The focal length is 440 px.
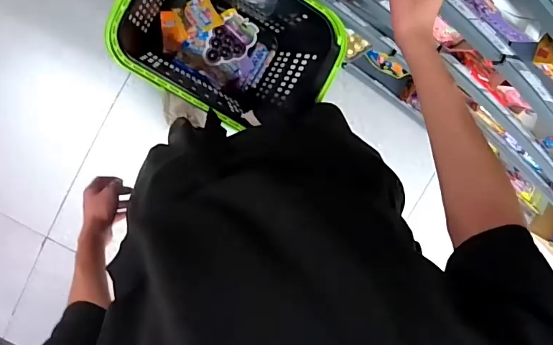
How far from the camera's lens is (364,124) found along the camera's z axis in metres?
1.586

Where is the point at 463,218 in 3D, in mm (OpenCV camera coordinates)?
(183, 44, 400)

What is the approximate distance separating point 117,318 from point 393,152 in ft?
4.811

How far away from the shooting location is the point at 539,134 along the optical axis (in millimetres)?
1014

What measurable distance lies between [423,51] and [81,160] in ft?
3.931

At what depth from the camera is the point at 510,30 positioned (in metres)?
0.682

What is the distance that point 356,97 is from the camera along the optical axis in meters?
1.560

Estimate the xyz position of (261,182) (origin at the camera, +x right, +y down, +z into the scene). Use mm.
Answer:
(-15, 9, 426)

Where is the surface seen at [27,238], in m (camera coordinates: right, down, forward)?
(-0.865, 0.239, 1.366)

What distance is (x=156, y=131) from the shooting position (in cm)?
137.7

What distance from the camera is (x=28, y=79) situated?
48.54 inches

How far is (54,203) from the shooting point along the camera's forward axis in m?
1.367

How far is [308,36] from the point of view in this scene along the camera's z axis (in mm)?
1371

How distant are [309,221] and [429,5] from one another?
0.988ft

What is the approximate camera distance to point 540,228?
1.945 metres
